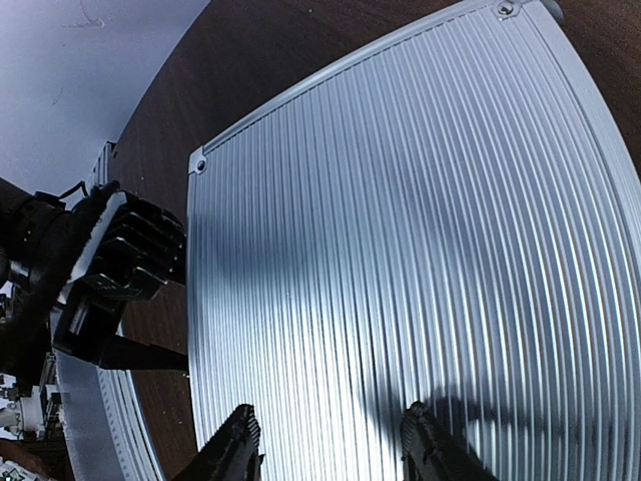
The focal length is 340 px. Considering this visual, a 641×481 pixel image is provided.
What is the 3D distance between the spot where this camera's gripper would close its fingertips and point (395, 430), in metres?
0.024

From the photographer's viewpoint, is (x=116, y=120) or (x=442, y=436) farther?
(x=116, y=120)

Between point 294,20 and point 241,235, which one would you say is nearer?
point 241,235

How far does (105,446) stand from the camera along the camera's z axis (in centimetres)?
38.5

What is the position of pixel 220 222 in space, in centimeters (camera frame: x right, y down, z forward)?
(-5.3, -0.8, 16.8)

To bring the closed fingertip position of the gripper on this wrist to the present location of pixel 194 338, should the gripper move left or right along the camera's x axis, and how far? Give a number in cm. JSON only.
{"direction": "left", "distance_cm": 7.0}

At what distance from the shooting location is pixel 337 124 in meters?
0.138

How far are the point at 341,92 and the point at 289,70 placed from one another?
0.143 m

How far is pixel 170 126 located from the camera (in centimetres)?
37.9

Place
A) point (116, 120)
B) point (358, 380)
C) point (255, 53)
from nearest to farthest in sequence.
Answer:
point (358, 380)
point (255, 53)
point (116, 120)

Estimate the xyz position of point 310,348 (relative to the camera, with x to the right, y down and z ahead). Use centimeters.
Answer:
(-0.5, 4.1, 12.4)

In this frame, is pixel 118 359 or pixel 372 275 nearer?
pixel 372 275

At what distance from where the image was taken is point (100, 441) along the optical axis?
15.63 inches

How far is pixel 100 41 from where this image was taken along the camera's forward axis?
40.5 centimetres

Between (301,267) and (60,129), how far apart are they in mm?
661

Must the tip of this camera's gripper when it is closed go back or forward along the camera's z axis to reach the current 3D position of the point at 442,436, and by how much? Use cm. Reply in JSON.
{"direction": "back", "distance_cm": 2.3}

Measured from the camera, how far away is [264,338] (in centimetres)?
13.7

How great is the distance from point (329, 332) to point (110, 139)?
26.32 inches

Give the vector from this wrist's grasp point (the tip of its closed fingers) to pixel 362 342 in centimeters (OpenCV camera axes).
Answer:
(1.1, -1.9, 2.1)

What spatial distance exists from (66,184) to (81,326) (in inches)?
26.20

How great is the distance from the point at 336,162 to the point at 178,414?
0.910 feet

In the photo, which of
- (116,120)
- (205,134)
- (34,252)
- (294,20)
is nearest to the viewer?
(34,252)

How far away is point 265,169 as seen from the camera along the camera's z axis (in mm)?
157

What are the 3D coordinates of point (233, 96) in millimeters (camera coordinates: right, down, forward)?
(-88, -136, 300)

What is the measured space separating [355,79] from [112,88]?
0.559 meters

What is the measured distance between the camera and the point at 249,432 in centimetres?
8.2

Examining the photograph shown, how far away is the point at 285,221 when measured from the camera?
0.143m
